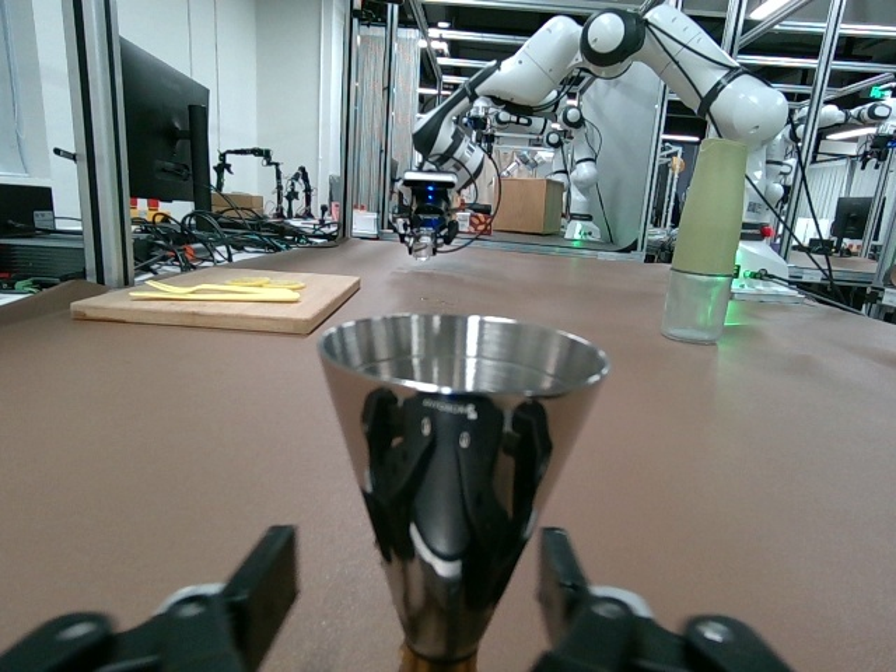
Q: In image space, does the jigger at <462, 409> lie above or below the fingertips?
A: above
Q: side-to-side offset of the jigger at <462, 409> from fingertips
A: right: 0.012 meters
